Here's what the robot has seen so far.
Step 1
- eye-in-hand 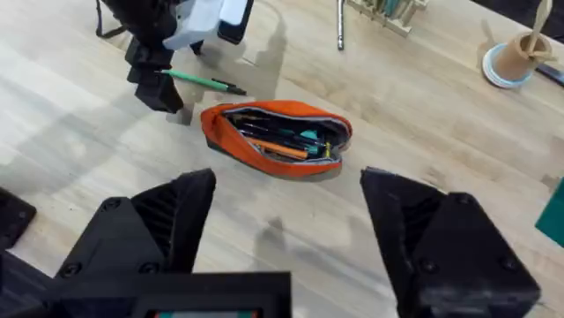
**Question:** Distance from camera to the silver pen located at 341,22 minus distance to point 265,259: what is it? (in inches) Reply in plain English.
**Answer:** The silver pen located at 341,22 is 3.5 inches farther back.

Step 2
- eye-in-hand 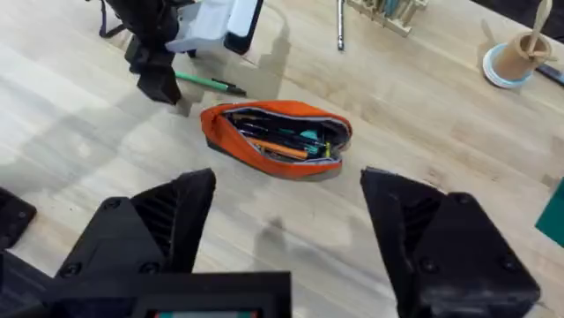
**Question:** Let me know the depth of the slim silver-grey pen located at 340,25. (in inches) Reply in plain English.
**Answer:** About 22.9 inches.

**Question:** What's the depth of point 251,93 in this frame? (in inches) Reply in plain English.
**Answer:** 21.8 inches, roughly.

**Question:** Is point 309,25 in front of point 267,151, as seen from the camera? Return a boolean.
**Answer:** False

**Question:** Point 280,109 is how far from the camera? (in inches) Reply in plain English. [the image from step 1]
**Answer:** Maybe 17.6 inches.

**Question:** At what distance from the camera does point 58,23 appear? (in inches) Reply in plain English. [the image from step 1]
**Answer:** Depth: 22.5 inches.

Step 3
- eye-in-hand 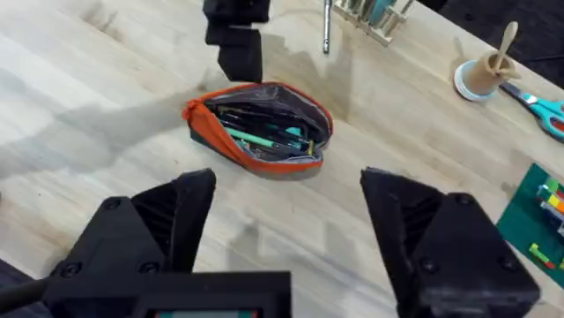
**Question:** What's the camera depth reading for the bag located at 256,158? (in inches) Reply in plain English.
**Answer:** Roughly 18.7 inches.

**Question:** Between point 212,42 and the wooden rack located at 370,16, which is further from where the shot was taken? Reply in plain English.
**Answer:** I think the wooden rack located at 370,16.

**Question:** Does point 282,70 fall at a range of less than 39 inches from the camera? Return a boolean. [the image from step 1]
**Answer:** True

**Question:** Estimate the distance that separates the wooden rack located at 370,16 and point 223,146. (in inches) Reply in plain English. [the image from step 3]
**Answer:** It's about 13.9 inches.

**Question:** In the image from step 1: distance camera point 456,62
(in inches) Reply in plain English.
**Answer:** Estimated at 22.8 inches.

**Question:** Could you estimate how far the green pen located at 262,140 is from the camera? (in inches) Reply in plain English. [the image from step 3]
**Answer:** Its depth is about 19.9 inches.

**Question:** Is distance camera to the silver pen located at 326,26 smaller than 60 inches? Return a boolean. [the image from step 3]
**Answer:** True

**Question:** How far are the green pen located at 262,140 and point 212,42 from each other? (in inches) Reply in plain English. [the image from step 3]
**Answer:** Around 7.9 inches, point to point.

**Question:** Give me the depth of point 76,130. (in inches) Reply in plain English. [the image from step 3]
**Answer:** About 19.8 inches from the camera.

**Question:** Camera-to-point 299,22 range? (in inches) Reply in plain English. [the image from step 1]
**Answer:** Roughly 23.1 inches from the viewpoint.

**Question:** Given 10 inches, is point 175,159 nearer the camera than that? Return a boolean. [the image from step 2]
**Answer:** False

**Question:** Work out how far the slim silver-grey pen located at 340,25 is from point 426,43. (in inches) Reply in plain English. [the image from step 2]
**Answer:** Roughly 6.3 inches.

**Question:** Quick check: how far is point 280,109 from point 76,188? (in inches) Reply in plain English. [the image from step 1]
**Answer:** Just about 13.8 inches.

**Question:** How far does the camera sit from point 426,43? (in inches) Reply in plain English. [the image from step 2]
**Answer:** 23.1 inches.

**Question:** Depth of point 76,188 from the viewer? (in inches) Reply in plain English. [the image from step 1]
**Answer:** 20.0 inches, roughly.

